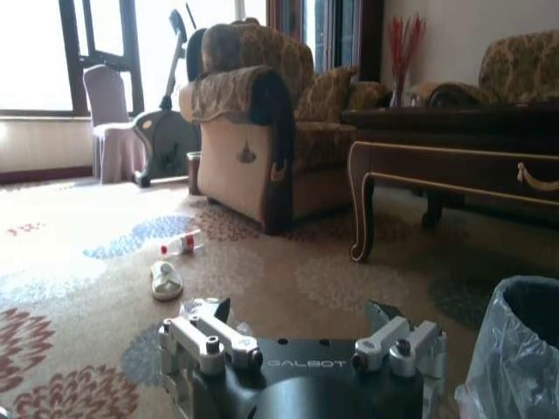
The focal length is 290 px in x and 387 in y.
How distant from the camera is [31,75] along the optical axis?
112.90 inches

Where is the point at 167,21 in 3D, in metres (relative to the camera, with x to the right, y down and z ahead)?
(-1.474, -1.811, 3.570)

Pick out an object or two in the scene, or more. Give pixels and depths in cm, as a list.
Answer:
- small bottle (182,245): 134.9 cm

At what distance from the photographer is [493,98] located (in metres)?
2.265

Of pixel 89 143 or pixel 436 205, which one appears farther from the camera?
pixel 89 143

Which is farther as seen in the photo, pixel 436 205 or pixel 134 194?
pixel 134 194

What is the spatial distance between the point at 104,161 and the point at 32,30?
4.091 ft

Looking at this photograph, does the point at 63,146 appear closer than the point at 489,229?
No

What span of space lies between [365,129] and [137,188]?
219.1 cm

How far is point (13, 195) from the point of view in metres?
2.323

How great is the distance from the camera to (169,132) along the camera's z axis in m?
2.834

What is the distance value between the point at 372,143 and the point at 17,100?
3.498 metres

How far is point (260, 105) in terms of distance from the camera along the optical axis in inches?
54.25

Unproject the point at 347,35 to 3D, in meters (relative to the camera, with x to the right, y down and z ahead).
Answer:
(0.757, -1.596, 3.405)

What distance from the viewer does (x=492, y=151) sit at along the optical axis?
86.8 cm

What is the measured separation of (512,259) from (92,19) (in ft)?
13.104

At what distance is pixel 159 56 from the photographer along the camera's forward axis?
3.590m

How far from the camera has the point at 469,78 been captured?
2.638m
